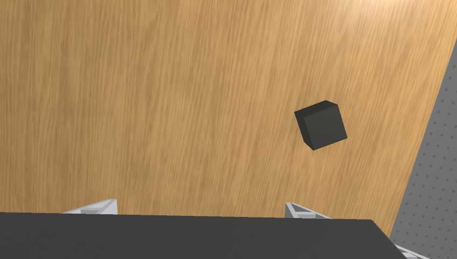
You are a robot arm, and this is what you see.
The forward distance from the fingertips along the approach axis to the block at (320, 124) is 8.8 inches.
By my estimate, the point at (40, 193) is 15.6 inches from the camera.
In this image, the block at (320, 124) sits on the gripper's right.
